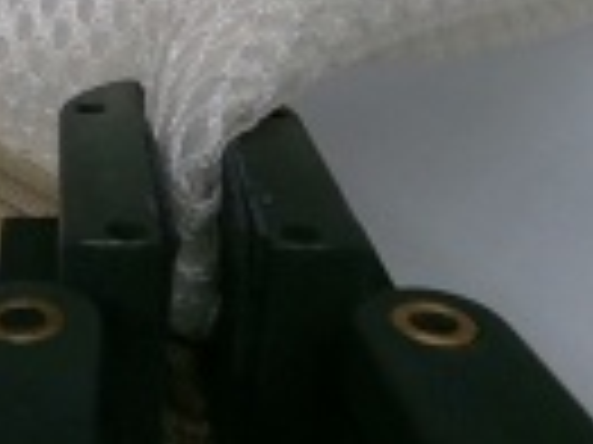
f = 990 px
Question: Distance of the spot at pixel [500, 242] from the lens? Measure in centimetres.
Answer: roughly 22.2 centimetres

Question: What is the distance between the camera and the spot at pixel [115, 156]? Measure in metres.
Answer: roughly 0.092 metres

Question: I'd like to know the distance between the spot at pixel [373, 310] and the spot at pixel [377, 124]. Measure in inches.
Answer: roughly 6.1 inches

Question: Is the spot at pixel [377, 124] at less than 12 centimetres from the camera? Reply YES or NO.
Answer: NO

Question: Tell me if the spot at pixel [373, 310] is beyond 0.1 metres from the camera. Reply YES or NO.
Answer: NO

